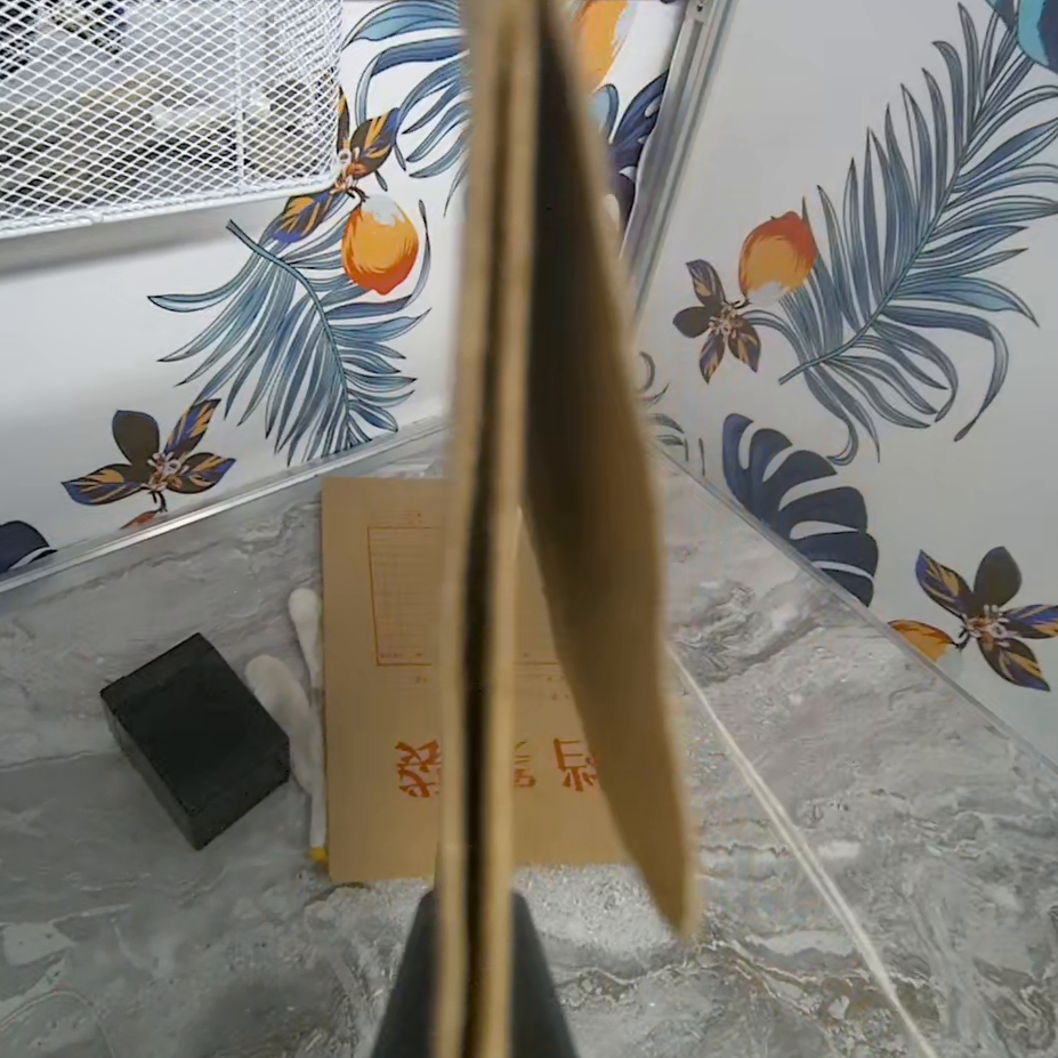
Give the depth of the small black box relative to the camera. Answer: Around 45.9cm.
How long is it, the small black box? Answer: I'd put the small black box at 10.8cm.
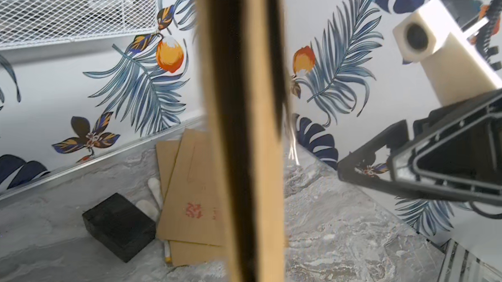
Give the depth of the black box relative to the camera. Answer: Around 48.5cm.
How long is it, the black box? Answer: I'd put the black box at 10.9cm.
